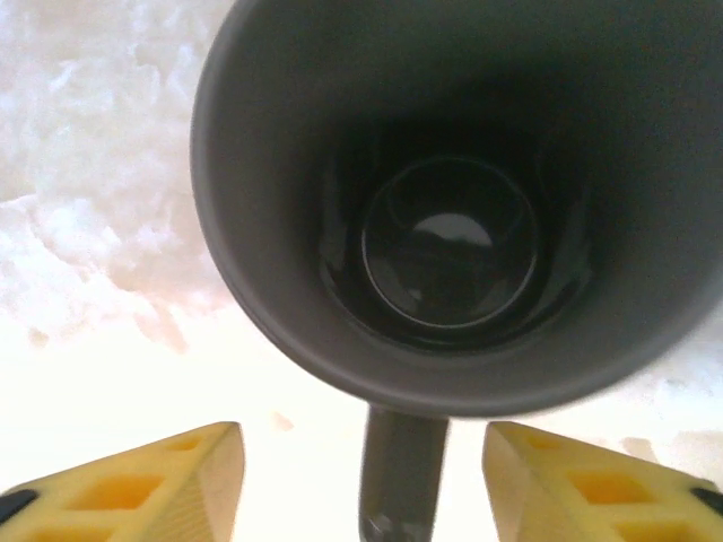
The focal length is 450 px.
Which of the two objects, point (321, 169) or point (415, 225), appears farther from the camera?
point (415, 225)

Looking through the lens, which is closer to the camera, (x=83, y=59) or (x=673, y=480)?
(x=673, y=480)

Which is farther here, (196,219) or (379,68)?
(196,219)

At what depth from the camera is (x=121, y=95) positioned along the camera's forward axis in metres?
0.20

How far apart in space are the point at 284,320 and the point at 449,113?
0.282 ft

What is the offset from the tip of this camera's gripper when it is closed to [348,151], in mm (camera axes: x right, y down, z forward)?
(-4, -69, 27)

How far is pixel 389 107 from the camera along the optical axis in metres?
0.11

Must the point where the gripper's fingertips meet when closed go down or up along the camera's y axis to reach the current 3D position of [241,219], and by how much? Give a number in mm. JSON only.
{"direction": "up", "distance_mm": 44}

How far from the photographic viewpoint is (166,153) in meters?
0.20

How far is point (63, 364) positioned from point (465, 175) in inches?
7.54

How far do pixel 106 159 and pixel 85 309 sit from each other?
0.07 meters

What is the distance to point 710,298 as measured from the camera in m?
0.05

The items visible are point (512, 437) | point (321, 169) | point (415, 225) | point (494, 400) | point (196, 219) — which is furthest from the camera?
point (196, 219)

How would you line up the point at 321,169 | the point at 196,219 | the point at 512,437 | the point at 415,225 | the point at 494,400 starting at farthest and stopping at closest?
the point at 196,219 > the point at 415,225 > the point at 321,169 > the point at 512,437 > the point at 494,400

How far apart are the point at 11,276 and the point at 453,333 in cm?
20.4

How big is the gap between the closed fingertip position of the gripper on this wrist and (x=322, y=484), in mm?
94

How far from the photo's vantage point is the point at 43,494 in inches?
2.48

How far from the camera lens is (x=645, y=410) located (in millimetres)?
155

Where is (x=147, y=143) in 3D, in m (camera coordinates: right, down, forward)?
(-0.096, -0.059, 0.199)

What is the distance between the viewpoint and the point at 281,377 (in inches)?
7.05

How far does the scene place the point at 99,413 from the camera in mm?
193

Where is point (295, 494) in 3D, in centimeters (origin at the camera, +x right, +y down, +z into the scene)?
(-2.6, 8.6, 17.4)

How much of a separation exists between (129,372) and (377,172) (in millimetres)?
137

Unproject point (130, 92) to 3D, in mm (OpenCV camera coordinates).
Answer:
(-106, -85, 202)

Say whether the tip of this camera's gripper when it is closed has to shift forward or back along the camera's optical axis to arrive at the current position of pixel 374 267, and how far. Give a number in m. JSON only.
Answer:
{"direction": "forward", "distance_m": 0.073}

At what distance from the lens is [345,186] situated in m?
0.14
